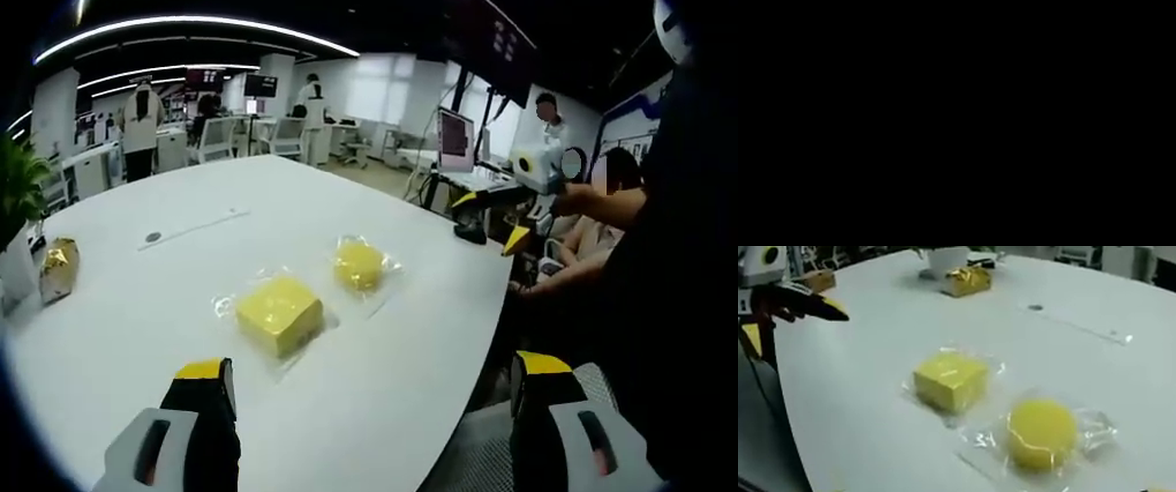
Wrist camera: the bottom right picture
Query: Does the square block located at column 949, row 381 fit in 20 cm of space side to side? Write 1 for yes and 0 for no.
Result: 1
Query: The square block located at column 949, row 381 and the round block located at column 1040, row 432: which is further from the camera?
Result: square block
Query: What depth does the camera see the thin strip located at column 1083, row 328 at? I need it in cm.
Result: 57.5
